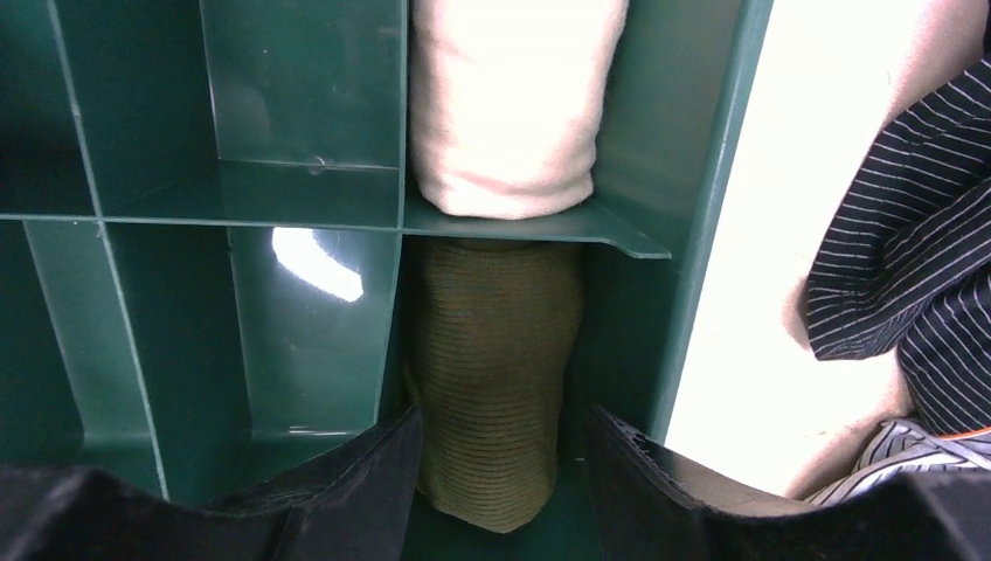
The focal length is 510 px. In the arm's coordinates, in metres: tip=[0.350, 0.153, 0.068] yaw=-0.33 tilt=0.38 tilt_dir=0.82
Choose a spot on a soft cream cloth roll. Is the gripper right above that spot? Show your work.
Soft cream cloth roll: at (511, 59)
Spot straight below the gripper: (496, 411)
Gap right in the image ~ 0.003 m
Gap up in the image ~ 0.092 m
Image right, in the arm's axes = (cos(yaw), sin(yaw)) = (cos(-0.33), sin(-0.33)) = (0.946, -0.324)
Image up, in the arm's axes = (-sin(yaw), cos(yaw)) = (0.324, 0.946)
Move = gap right * image right + gap up * image up = 0.003 * (0.946, -0.324) + 0.092 * (0.324, 0.946) = (0.033, 0.086) m
Goal = tip + move = (0.350, 0.153) + (0.033, 0.086) = (0.383, 0.239) m
Distance to move = sqrt(0.033**2 + 0.086**2) = 0.092 m
Lined up (within 0.02 m)? 0.092 >= 0.02, so no
